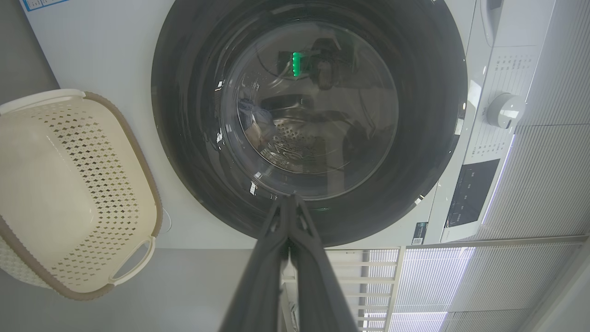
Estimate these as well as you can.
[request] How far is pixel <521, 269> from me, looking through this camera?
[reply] about 29.9 inches
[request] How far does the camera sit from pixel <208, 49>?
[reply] about 12.8 inches
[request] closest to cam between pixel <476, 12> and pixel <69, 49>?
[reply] pixel <476, 12>
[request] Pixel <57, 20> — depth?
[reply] about 13.3 inches
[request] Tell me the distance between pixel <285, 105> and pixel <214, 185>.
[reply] about 7.7 inches
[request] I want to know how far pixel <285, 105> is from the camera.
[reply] about 15.0 inches
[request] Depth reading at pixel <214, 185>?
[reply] about 16.4 inches
